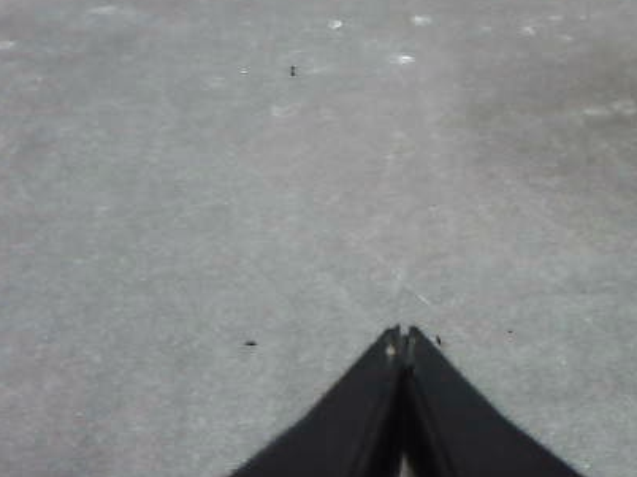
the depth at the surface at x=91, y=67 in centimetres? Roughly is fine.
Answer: 49
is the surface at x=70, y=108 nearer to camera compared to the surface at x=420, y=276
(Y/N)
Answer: N
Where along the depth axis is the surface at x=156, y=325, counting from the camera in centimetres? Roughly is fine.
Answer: 29
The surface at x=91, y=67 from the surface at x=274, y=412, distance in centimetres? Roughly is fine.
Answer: 32
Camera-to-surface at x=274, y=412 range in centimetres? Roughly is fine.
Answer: 25
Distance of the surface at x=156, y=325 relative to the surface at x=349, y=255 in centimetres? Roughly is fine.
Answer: 8
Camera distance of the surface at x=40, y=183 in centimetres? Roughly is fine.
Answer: 38
